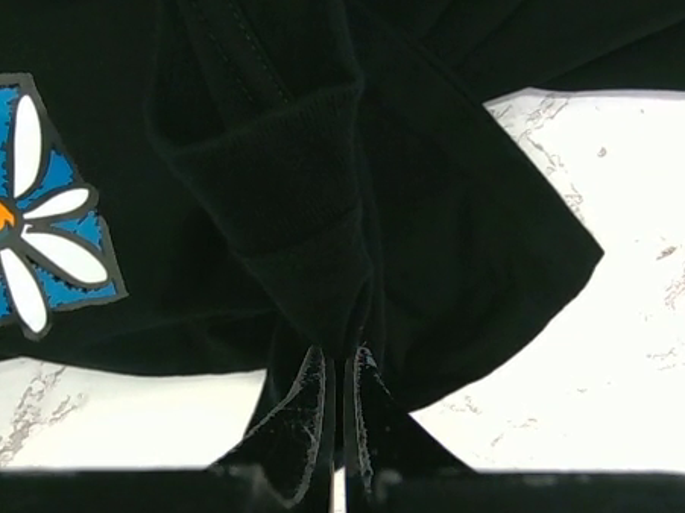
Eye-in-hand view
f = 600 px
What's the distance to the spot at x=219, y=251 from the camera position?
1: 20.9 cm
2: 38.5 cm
1: 20.9 cm
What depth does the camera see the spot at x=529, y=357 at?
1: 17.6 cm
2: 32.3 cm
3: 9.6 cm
2: 32.3 cm
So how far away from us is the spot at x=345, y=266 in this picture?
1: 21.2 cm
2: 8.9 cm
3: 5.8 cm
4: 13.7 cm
4: 13.7 cm
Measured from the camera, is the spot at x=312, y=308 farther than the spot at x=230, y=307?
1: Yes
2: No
2: No
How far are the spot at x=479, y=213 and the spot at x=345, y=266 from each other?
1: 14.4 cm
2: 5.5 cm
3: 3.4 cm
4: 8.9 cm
1: 14.4 cm
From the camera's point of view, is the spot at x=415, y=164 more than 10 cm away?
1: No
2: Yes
2: Yes
